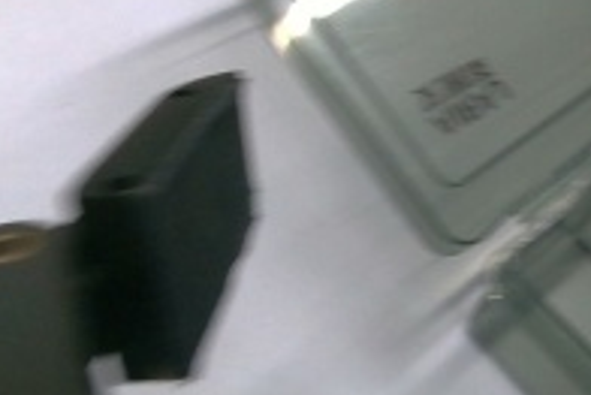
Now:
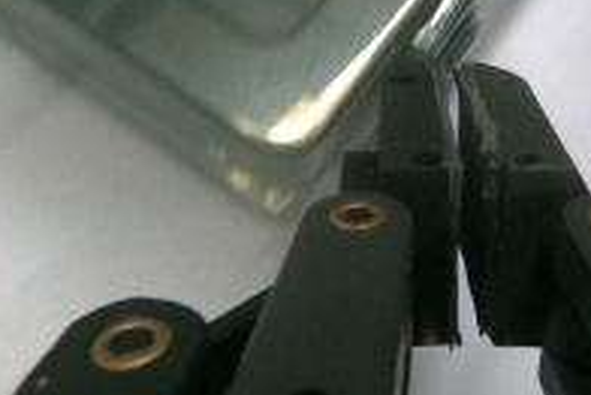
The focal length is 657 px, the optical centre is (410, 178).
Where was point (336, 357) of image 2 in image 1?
on the gripper
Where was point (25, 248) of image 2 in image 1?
out of view
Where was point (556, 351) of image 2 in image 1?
on the gripper
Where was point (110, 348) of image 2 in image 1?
on the gripper
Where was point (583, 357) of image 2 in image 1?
on the gripper
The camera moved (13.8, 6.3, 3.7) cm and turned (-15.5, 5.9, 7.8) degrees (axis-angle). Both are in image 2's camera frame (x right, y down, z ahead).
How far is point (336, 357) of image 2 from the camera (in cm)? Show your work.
In image 1: it moves with the camera, so can't triangulate
Estimated depth ≈ 5.9 cm
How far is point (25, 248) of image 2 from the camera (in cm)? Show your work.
In image 1: out of view, so can't triangulate
Estimated depth ≈ 12.3 cm
